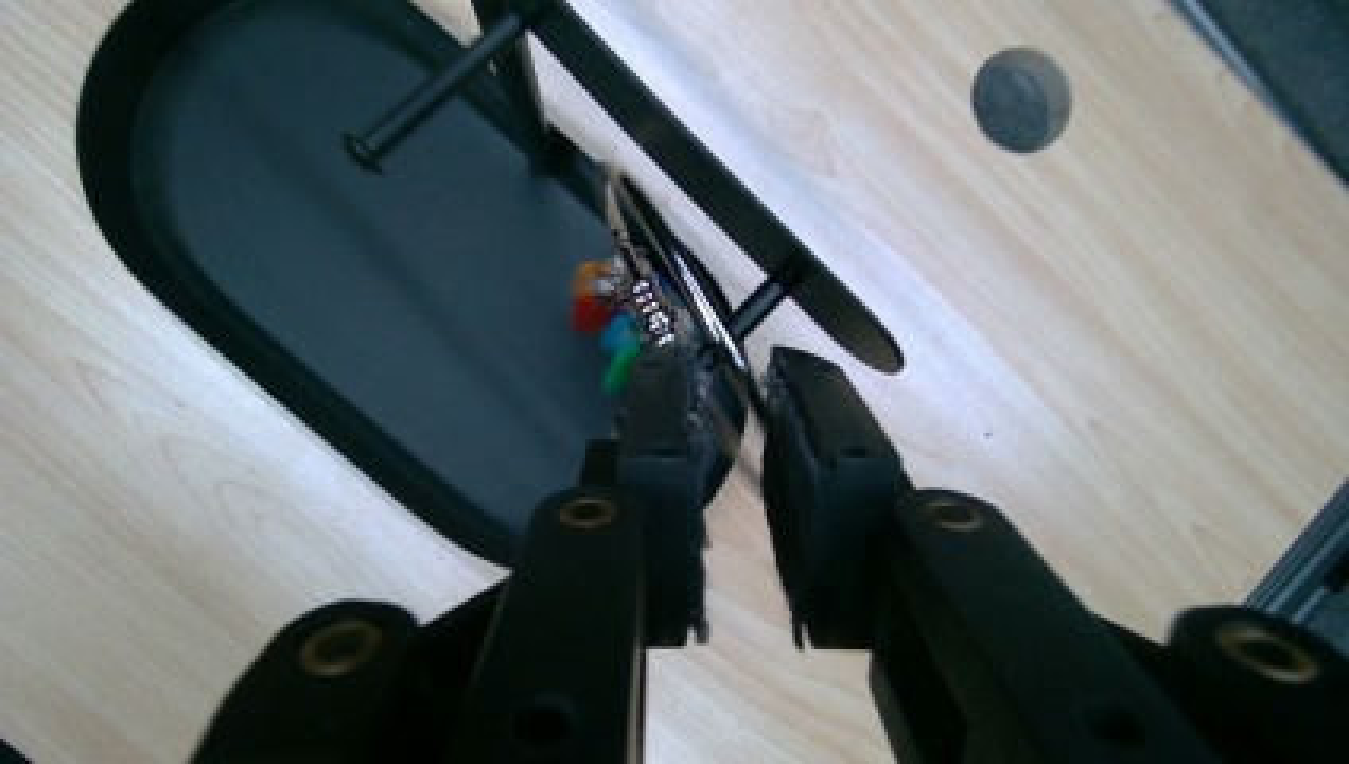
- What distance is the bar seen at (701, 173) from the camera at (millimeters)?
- 124 mm.
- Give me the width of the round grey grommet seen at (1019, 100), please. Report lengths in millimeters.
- 49 mm.
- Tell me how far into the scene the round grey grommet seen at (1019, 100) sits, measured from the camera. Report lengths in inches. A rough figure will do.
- 13 in.
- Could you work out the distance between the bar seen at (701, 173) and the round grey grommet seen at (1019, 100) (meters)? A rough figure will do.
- 0.28 m.
